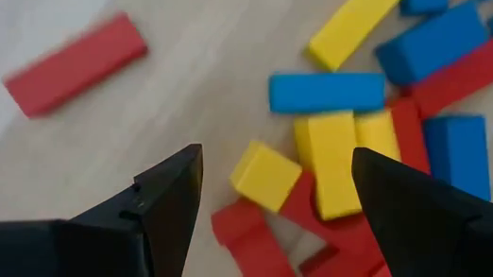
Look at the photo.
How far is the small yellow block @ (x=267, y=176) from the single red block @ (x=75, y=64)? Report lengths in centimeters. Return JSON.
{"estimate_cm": 12.4}
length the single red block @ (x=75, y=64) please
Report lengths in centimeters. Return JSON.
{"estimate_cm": 7.5}
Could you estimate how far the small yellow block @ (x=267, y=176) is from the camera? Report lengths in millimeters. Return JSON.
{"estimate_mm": 175}
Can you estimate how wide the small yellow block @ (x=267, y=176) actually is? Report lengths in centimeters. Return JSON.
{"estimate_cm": 3.4}
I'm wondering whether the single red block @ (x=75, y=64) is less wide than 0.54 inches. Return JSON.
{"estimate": false}
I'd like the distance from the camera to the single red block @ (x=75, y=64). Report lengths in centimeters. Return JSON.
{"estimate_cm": 16.8}
